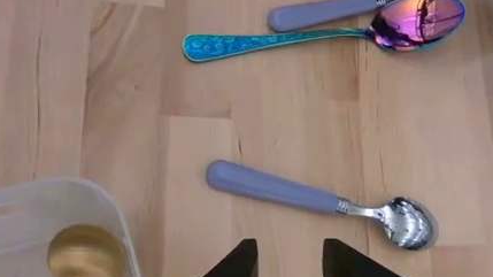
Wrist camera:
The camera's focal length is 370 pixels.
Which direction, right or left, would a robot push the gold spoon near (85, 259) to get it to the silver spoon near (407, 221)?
right
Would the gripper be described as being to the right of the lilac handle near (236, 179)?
yep
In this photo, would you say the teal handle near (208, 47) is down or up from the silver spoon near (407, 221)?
up
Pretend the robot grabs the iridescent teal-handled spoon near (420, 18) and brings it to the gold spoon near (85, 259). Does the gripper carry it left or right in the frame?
left
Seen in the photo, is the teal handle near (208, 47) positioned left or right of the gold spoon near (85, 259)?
right
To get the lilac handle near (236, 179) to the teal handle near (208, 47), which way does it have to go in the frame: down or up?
up
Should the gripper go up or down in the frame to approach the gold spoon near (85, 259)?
down
